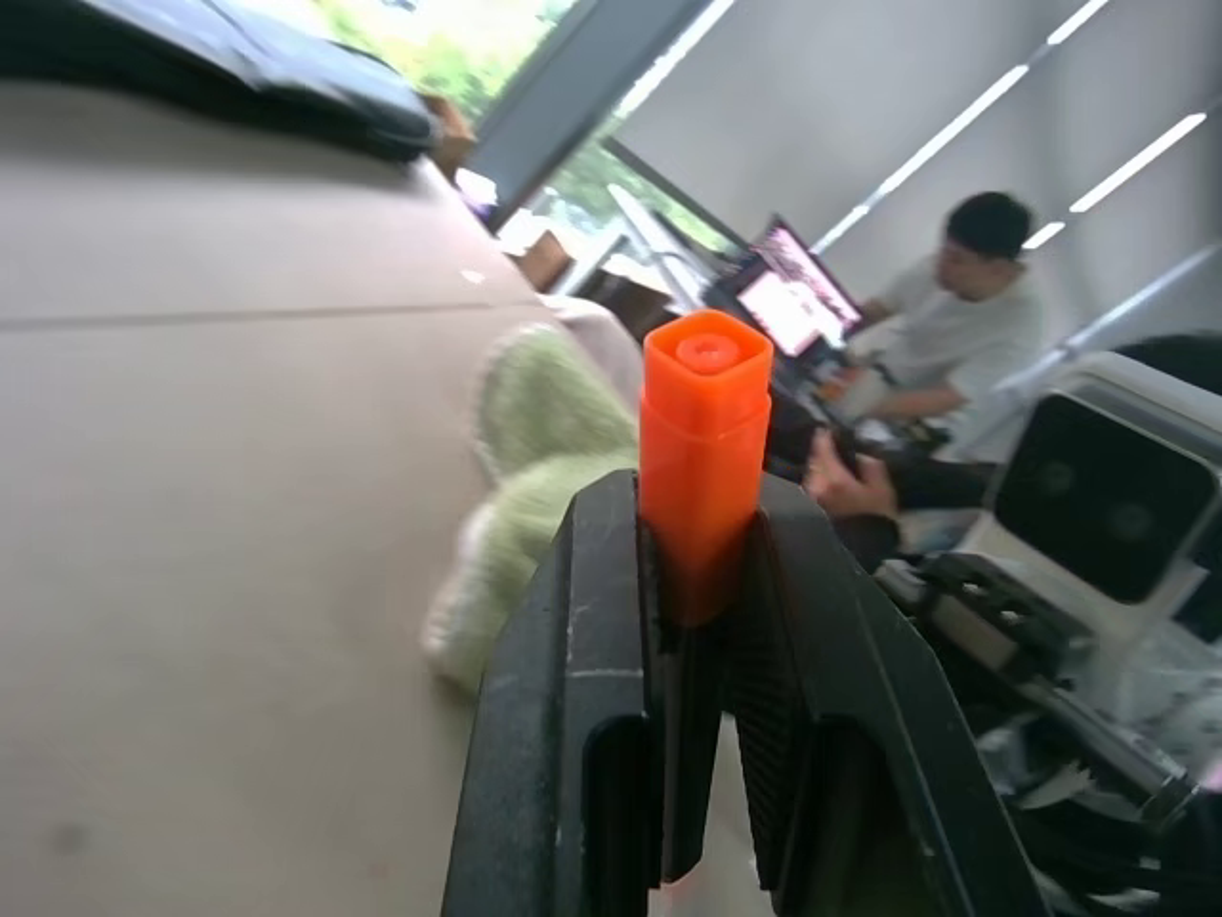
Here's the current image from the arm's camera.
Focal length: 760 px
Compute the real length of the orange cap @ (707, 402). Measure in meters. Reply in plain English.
The object referred to as the orange cap @ (707, 402) is roughly 0.033 m long.
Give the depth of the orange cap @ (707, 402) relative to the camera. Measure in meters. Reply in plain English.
In camera coordinates, the orange cap @ (707, 402) has a depth of 0.070 m.
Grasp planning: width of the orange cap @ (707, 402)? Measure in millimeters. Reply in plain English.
Measured across, the orange cap @ (707, 402) comes to 12 mm.
